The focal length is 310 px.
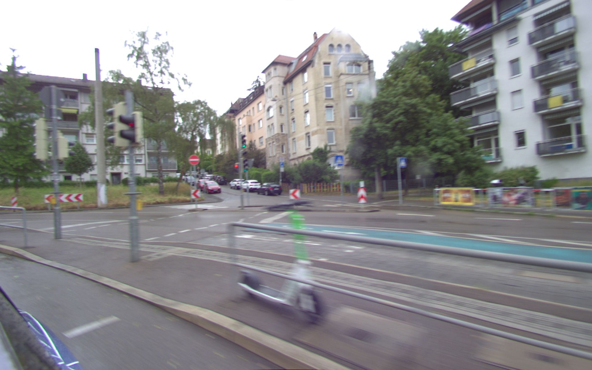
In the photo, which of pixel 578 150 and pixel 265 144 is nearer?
pixel 578 150

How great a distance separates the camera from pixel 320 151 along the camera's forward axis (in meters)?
42.6

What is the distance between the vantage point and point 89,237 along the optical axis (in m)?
9.40

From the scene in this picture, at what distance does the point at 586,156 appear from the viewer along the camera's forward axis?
22925 mm

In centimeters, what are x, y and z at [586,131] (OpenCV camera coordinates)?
(2190, -377, 2282)

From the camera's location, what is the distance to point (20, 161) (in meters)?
25.1

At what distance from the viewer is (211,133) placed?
31.2 m

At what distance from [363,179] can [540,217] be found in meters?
31.2

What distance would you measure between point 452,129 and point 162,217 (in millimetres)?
19434

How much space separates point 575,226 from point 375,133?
12890 mm

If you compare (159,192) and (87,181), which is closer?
(159,192)

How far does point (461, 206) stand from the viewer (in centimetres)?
1613

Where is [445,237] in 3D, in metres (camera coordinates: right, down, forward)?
(4.14, 1.41, 8.30)

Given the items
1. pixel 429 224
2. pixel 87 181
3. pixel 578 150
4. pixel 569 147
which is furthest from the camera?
pixel 87 181

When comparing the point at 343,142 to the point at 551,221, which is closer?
the point at 551,221

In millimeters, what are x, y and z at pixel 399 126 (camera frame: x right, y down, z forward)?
(7657, -3932, 21849)

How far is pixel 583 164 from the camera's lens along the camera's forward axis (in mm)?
23059

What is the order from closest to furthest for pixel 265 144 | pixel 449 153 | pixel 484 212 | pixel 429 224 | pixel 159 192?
1. pixel 429 224
2. pixel 484 212
3. pixel 449 153
4. pixel 159 192
5. pixel 265 144

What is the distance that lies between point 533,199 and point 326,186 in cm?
2428

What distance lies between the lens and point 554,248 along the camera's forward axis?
6755mm

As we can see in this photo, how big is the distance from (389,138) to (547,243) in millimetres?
18645

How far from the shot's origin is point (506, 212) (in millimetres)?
13837

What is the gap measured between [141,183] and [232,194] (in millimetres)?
11849
